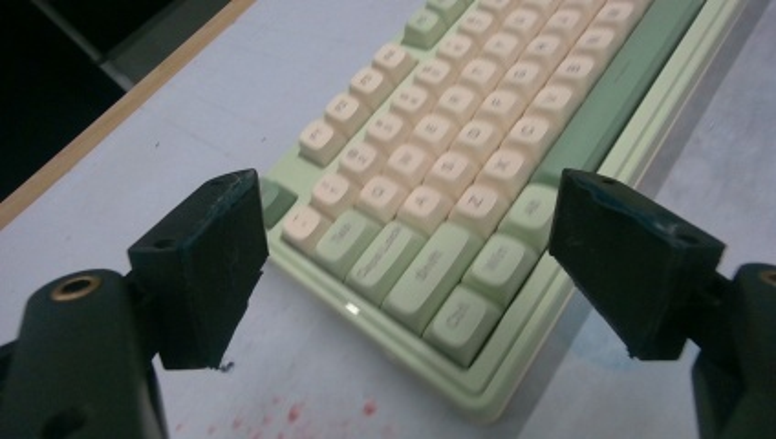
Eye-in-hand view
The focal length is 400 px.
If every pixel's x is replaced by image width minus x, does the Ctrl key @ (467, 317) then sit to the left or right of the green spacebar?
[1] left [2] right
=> [2] right
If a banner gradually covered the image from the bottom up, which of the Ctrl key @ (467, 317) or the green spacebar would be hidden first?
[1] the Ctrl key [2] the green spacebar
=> [1] the Ctrl key
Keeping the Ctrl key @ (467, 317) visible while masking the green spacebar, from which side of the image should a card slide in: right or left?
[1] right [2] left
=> [1] right
